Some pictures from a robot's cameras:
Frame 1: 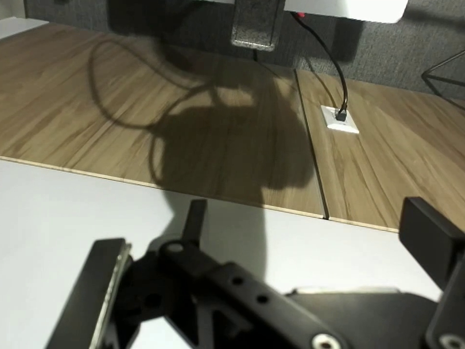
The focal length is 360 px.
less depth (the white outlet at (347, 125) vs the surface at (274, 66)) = the white outlet at (347, 125)
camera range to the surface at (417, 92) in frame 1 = 128.3 centimeters
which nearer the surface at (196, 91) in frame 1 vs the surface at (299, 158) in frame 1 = the surface at (299, 158) in frame 1
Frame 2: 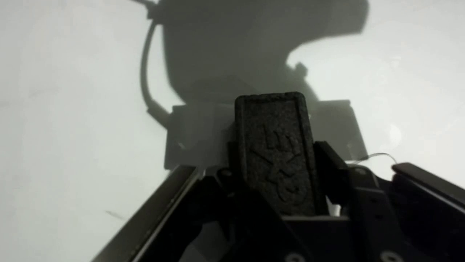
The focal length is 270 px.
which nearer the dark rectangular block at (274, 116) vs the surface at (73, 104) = the dark rectangular block at (274, 116)
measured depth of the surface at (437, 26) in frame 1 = 116.0 centimeters
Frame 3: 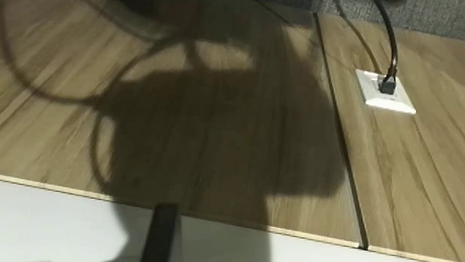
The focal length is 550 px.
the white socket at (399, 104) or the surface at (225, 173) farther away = the white socket at (399, 104)
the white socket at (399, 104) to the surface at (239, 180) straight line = 39.4 centimeters
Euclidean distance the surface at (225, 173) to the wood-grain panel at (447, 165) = 32.2 centimeters
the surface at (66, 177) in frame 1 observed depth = 57.6 centimeters
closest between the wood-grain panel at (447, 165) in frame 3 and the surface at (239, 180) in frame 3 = the surface at (239, 180) in frame 3
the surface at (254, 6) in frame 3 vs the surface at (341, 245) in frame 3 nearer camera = the surface at (341, 245) in frame 3
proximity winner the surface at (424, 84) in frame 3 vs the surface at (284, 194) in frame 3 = the surface at (284, 194) in frame 3
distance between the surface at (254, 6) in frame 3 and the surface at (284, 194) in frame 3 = 74.0 centimeters
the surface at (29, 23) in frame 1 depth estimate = 127.3 centimeters
